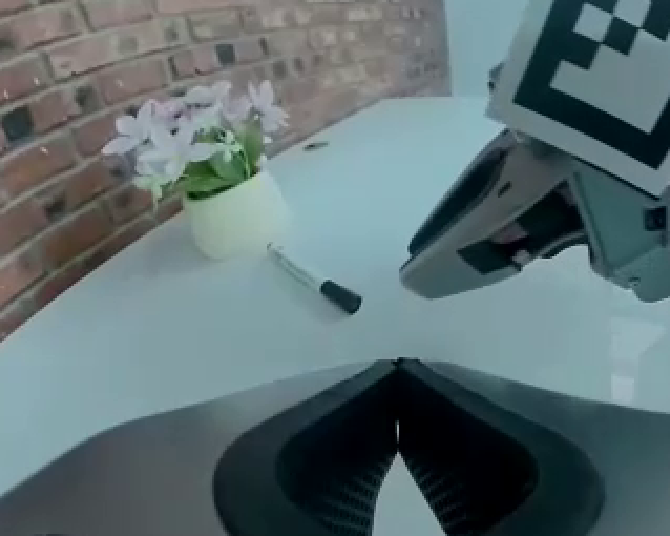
Input: I wonder if the spot at pixel <190, 156> is further away from the camera than the spot at pixel <328, 167>.
[a] Yes [b] No
Output: [b] No
Input: how much farther is the spot at pixel <181, 156> compared to the spot at pixel <574, 282>
[a] 5.3 centimeters [b] 3.2 centimeters
Output: [a] 5.3 centimeters
Input: Tell me how far into the scene the spot at pixel <238, 83> sits, measured from the camera.
[a] 100.5 centimeters [b] 58.4 centimeters [c] 172.9 centimeters
Output: [b] 58.4 centimeters
Input: Check whether the distance from the camera to the spot at pixel <217, 171> exceeds 20 centimeters.
[a] No [b] Yes
Output: [b] Yes
Input: Estimate the real-world distance between the spot at pixel <190, 156> and the spot at pixel <217, 171>.
[a] 7.4 centimeters [b] 5.0 centimeters
Output: [b] 5.0 centimeters
Input: camera to the spot at pixel <290, 45> distance pls
[a] 34.6 centimeters [b] 64.3 centimeters [c] 10.1 centimeters [d] 18.7 centimeters
Output: [b] 64.3 centimeters
